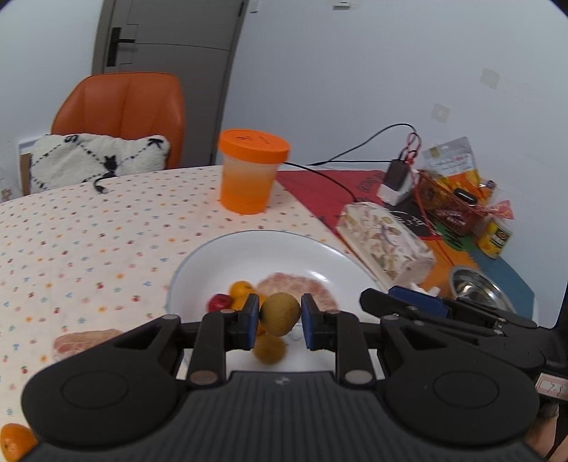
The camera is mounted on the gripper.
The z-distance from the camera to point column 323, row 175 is 0.593 meters.
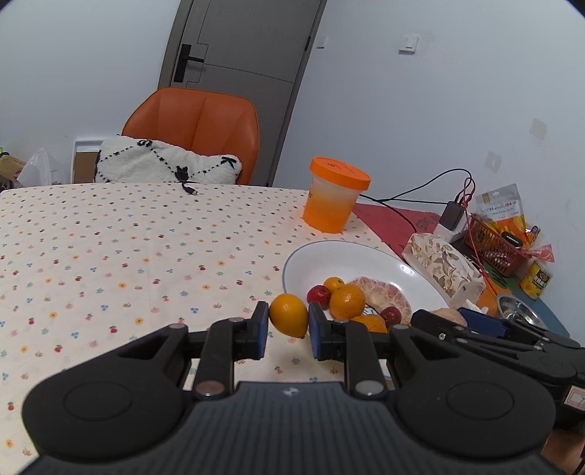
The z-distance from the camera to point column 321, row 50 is 1.370 meters.
